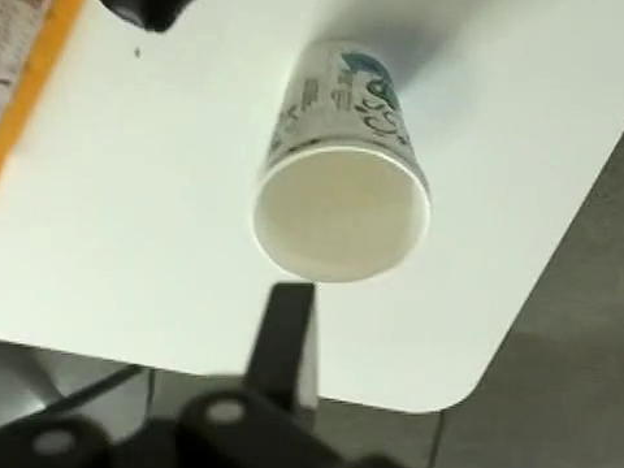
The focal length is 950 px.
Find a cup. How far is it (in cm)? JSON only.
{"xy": [343, 206], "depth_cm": 46.4}
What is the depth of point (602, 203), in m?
1.574
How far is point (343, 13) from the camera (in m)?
0.522
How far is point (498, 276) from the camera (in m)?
0.648
